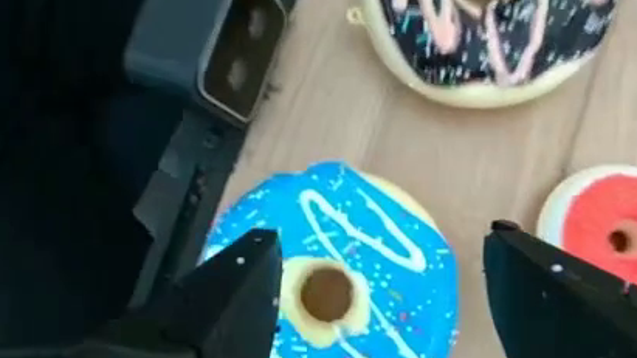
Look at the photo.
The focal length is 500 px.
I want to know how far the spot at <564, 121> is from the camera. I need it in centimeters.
16.8 cm

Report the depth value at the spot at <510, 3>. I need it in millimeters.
148 mm

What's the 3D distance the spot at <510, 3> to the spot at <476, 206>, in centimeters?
6.6 cm

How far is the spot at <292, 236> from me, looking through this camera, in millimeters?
153 mm

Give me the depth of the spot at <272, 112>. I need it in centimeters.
18.2 cm

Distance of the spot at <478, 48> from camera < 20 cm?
yep

